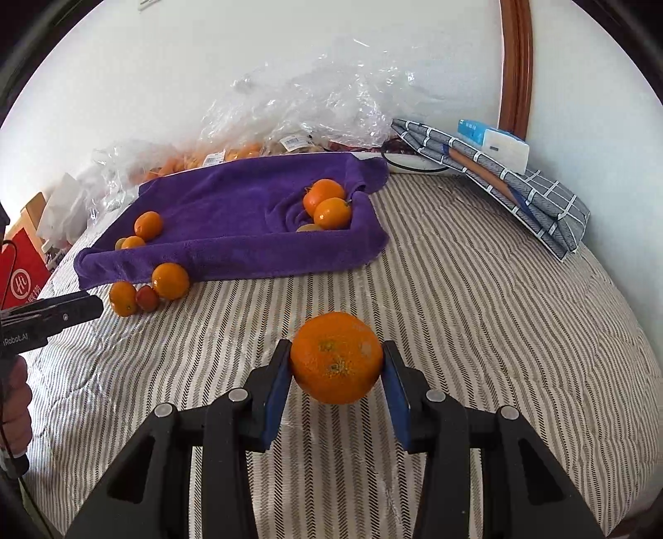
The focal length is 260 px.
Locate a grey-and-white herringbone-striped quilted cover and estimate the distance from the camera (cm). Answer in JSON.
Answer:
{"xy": [476, 290], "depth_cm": 18.7}

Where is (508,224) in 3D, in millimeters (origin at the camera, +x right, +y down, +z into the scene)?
(213, -71, 259)

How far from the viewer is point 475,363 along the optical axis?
0.14 m

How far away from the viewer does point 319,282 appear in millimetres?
202

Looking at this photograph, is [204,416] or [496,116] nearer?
[204,416]

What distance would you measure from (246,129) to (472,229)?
430 mm

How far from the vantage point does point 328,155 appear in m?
0.32

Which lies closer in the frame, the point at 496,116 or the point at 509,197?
the point at 509,197

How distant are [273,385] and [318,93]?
466 millimetres

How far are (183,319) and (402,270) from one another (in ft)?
0.60

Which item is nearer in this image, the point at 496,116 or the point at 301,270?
the point at 301,270

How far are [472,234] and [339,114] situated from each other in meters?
0.29

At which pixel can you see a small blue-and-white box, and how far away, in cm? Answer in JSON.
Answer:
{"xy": [494, 139], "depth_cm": 28.6}

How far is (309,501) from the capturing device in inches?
3.61

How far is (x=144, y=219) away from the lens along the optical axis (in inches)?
9.59

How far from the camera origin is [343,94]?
0.34 meters

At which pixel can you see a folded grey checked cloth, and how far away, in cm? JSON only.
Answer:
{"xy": [517, 195], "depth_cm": 23.0}

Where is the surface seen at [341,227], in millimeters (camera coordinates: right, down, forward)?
(5, -47, 212)

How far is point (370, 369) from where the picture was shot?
10.1 centimetres

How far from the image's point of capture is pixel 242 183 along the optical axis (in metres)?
0.33
